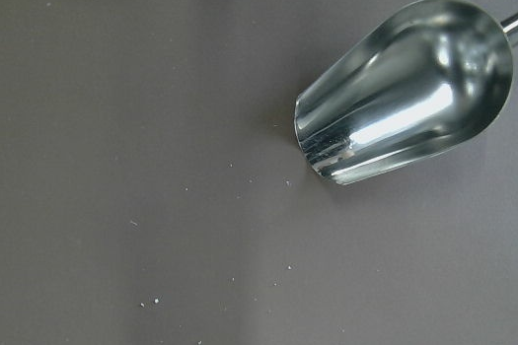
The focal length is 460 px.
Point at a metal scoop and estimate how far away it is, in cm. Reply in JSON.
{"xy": [407, 84], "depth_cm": 31.4}
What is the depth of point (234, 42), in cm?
33.9
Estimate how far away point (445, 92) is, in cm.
31.2
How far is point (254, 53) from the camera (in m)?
0.339
